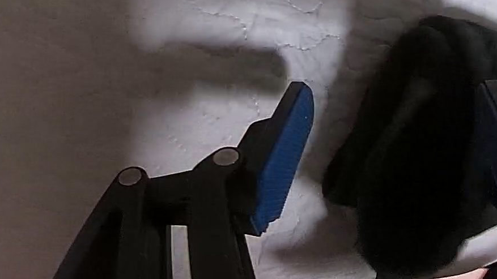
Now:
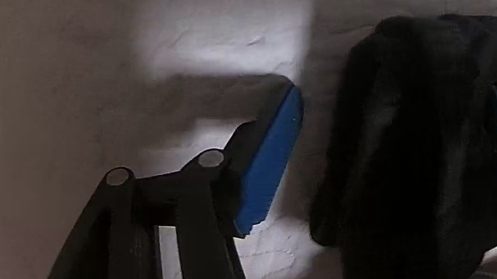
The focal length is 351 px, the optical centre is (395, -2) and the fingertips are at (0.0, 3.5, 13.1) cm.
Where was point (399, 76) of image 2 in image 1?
[439, 60]
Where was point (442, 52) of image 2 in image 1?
[475, 45]
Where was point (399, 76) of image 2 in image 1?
[439, 60]
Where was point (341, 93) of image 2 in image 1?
[380, 68]
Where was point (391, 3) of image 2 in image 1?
[414, 4]
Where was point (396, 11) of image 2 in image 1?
[417, 11]
